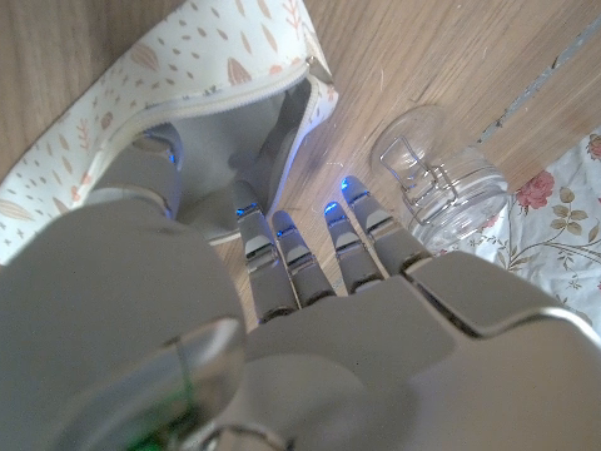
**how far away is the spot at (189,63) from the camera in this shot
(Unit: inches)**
about 4.5 in

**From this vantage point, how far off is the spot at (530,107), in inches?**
about 11.1 in

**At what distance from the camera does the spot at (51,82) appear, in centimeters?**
about 12.5 cm

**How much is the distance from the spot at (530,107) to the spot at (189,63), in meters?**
about 0.334 m

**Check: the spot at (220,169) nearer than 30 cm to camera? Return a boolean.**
true

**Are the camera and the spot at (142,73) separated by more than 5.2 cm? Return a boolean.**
true

